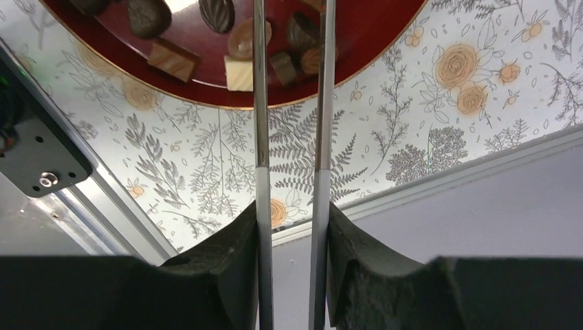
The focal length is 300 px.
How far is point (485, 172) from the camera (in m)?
0.349
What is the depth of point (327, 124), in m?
0.113
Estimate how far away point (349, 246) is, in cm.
8.6
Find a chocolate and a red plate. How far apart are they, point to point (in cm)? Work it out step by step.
Chocolate: at (152, 14), depth ≈ 21.0 cm
Red plate: at (373, 20), depth ≈ 24.0 cm
Offset across the image ≈ 16.6 cm
Depth offset = 24.0 - 21.0 = 3.0 cm
Distance = sqrt(offset across the image^2 + depth offset^2) = sqrt(16.6^2 + 3.0^2) = 16.9 cm
